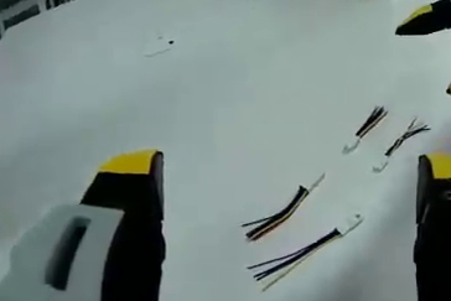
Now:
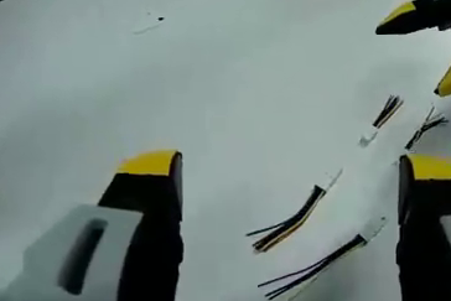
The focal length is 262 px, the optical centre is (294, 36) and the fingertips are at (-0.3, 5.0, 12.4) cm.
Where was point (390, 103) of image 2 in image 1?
[375, 114]
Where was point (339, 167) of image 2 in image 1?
[322, 172]
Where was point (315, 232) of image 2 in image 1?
[298, 225]
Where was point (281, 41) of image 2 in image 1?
[280, 59]
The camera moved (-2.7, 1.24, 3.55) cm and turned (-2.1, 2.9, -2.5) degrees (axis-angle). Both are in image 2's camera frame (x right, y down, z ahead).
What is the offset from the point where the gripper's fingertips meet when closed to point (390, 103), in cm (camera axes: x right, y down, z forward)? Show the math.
Same point in image 1: (375, 114)
Lens distortion: too large to triangulate
Estimated depth ≈ 26.8 cm
Right of the camera ≈ 10.7 cm
Down from the camera ≈ 7.3 cm
Offset = (right, down, depth) - fingertips = (10.7, 7.3, 26.8) - (-0.3, 5.0, 12.4) = (11.0, 2.3, 14.4) cm
Would the fingertips close on that exact spot? no
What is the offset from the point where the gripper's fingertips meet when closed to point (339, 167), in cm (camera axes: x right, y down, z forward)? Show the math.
Same point in image 1: (322, 172)
Lens distortion: large, but it has little effect on this depth
Without the rotation = (322, 172) rotated by (2.1, -2.9, 2.5) degrees = (303, 160)
Shift in x = 303 - 339 = -36 px
Pixels from centre = 303 - 294 = 9 px
Depth = (focal length · move right - pixels from centre · move ahead) / shift = (262 · (-2.7) - 9 · 3.55) / (-36) = (-707.4 - 31.95) / (-36) = -739.35 / (-36) = 20.5 cm
Right of the camera ≈ 3.9 cm
Down from the camera ≈ 11.4 cm
Offset = (right, down, depth) - fingertips = (3.9, 11.4, 20.5) - (-0.3, 5.0, 12.4) = (4.2, 6.4, 8.1) cm
Would the fingertips close on that exact spot? no
